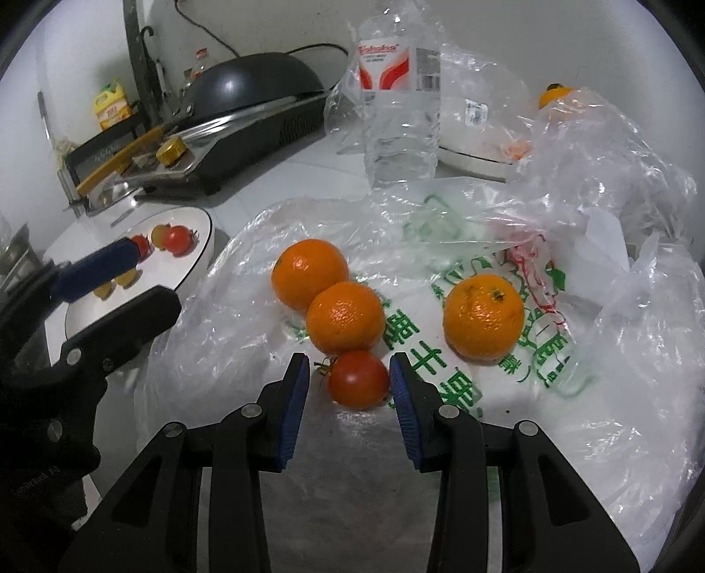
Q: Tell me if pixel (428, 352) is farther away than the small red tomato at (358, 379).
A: yes
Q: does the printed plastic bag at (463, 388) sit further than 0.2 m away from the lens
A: no
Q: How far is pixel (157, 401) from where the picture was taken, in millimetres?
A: about 121 mm
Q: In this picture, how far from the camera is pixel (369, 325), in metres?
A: about 0.120 m
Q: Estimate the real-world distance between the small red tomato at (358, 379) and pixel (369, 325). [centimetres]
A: about 2.5 cm
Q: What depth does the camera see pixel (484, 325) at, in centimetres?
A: about 11.2 cm
